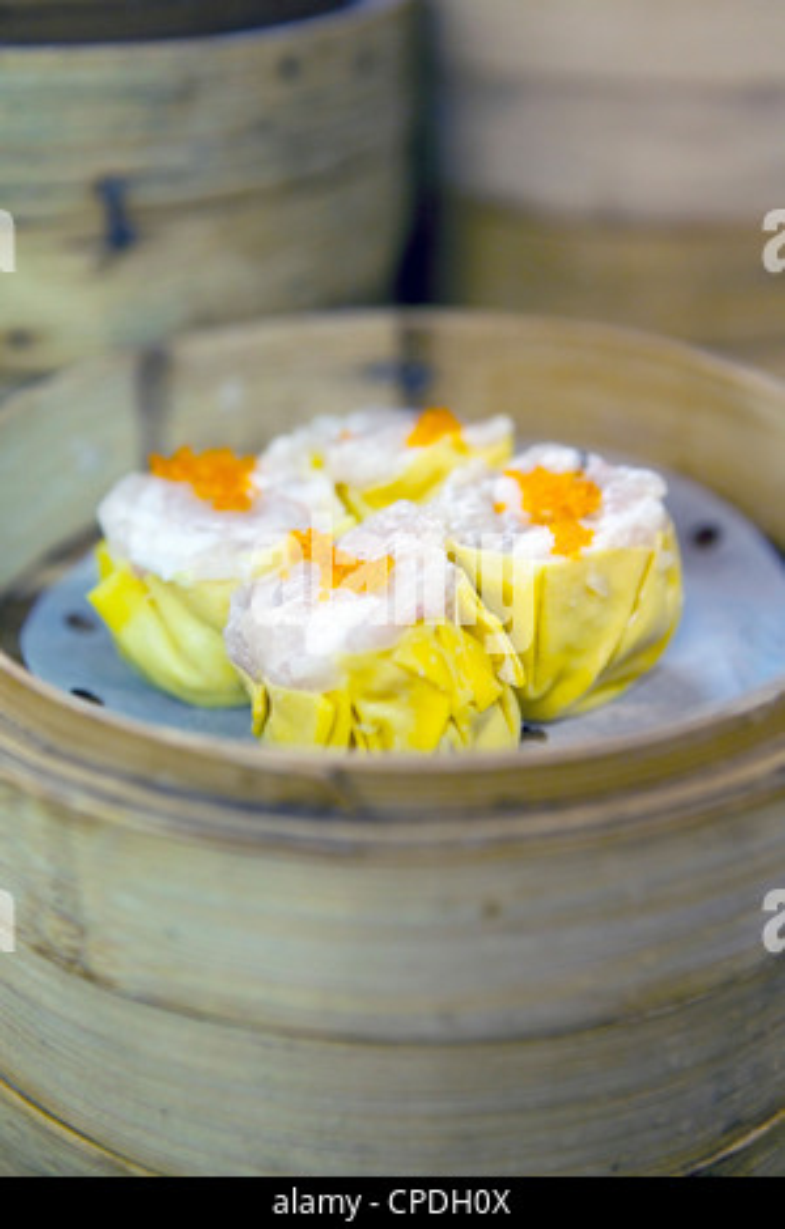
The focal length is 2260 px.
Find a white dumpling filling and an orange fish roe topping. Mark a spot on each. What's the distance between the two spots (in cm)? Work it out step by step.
White dumpling filling: pixel (511, 524), depth ≈ 39.3 cm
Orange fish roe topping: pixel (213, 477), depth ≈ 40.3 cm
Gap across the image ≈ 5.3 cm
Depth gap = 40.3 - 39.3 = 1.0 cm
Straight-line distance = √(gap across the image² + depth gap²) = √(5.3² + 1.0²) = 5.4 cm
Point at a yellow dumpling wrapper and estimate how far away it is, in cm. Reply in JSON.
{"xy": [399, 702], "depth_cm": 36.2}
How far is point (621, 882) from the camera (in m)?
0.325
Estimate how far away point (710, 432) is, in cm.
45.3
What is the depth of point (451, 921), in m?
0.322
